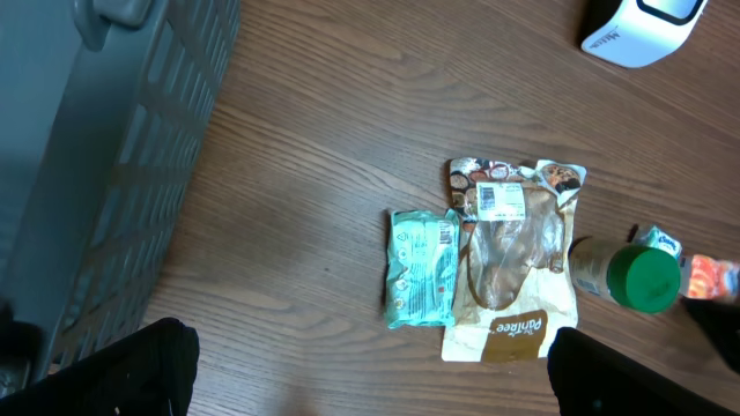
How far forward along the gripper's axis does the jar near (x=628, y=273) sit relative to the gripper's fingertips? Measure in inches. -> 9.0 inches
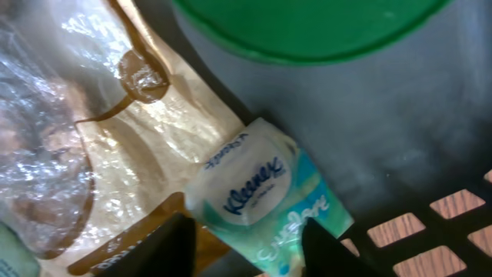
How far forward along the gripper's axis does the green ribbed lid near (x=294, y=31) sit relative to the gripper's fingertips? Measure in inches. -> 2.5 inches
